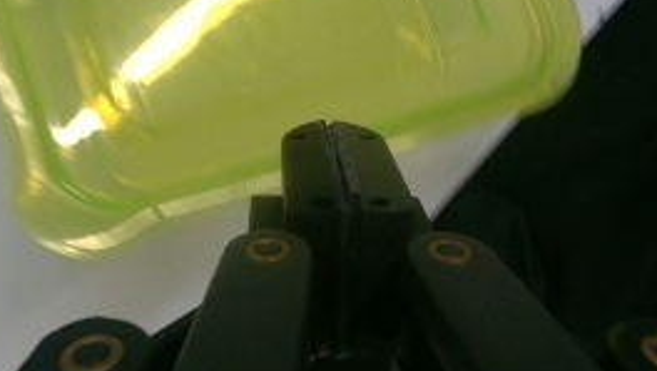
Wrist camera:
Range to the spot at pixel [576, 187]? Answer: 27.4 centimeters
Does the spot at pixel [274, 23] or the spot at pixel [217, 332] sit farther from the camera? Answer: the spot at pixel [274, 23]
What's the range from the camera to the spot at pixel [434, 80]? Answer: 19.8 centimeters
How far off is the spot at pixel [538, 217] from whoever took this picture? Answer: 26.9 centimeters
From this vantage point, how far off is the spot at pixel [414, 255]? Answer: 7.8 centimeters
Depth to the spot at pixel [105, 80], please. Answer: 16.6 centimeters
